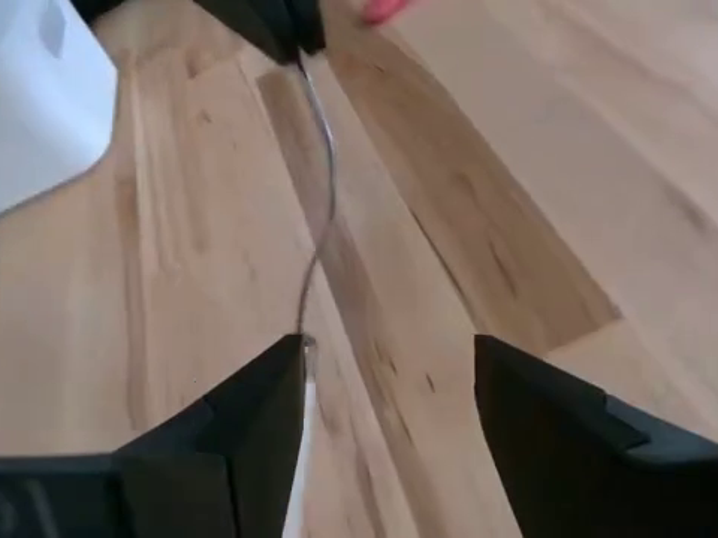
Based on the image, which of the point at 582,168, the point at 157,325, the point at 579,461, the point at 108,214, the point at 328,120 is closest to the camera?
the point at 579,461

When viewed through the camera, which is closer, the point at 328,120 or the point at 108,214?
the point at 328,120

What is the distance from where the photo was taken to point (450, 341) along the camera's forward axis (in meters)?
0.17

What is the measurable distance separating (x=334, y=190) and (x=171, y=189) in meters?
0.10

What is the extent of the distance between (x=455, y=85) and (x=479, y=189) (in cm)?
6.8

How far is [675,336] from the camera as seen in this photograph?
15.0cm

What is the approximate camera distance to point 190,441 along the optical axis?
0.06 metres

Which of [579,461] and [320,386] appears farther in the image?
[320,386]

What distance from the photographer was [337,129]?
251 mm

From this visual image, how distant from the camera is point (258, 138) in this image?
268 mm

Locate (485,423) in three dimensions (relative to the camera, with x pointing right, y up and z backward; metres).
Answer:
(0.025, -0.031, -0.097)

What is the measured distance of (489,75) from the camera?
0.770ft

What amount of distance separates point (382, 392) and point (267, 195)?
4.75 inches

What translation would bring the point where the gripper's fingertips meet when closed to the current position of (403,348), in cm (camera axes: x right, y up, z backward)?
(0.8, -1.1, -6.7)

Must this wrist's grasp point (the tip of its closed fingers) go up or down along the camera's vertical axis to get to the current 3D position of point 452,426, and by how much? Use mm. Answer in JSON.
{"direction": "down", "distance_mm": 33}

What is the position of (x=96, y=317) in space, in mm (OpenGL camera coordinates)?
(-131, -24, -237)

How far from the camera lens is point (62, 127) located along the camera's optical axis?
281mm

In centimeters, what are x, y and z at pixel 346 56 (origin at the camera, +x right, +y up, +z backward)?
(-0.8, 12.4, -28.1)

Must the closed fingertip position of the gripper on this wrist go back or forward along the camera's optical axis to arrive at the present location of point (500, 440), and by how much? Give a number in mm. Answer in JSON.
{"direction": "back", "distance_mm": 20}

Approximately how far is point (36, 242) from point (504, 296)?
0.895ft

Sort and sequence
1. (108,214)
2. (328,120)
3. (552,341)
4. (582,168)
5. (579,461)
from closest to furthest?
(579,461)
(552,341)
(582,168)
(328,120)
(108,214)

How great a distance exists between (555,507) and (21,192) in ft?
1.13

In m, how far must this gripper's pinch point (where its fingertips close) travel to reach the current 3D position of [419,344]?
0.07

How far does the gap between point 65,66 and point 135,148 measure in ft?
0.20

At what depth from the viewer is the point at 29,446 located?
0.683ft

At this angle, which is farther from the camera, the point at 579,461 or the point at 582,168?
the point at 582,168

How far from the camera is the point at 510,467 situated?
86 mm
